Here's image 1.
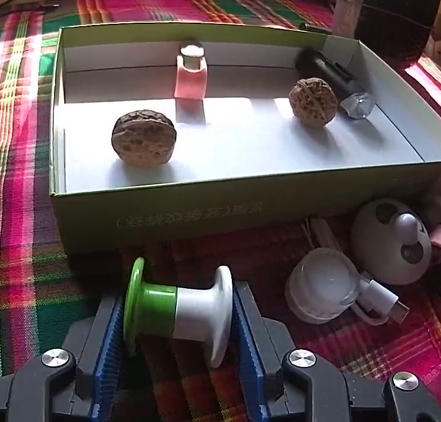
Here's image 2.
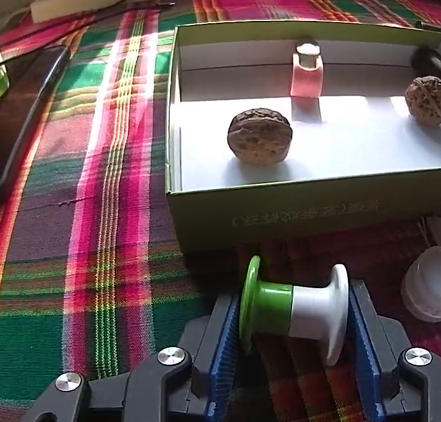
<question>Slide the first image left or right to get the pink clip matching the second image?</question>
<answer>right</answer>
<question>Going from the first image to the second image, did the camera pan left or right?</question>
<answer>left</answer>
